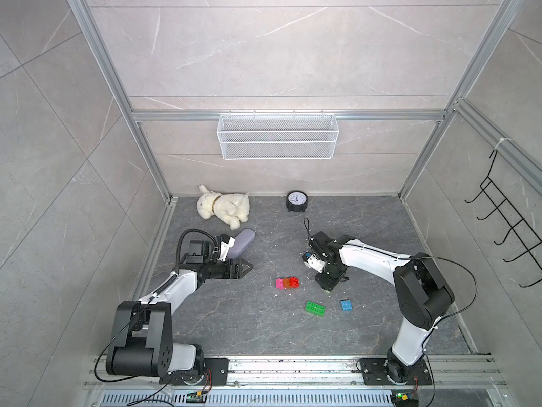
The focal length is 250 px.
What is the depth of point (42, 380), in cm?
60.2
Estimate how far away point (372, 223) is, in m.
1.125
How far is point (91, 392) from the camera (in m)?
0.726
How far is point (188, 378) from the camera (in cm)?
69.1
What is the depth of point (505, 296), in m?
0.726
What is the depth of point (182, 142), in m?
1.041
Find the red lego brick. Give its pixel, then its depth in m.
(294, 282), 0.908 m
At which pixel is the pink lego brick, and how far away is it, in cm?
(279, 283), 90.3 cm
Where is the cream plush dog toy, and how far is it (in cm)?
(232, 209), 103.2 cm
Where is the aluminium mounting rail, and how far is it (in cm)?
(255, 381), 74.4 cm
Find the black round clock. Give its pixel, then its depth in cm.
(297, 200), 117.4 cm
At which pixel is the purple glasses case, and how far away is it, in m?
(243, 237), 1.037 m
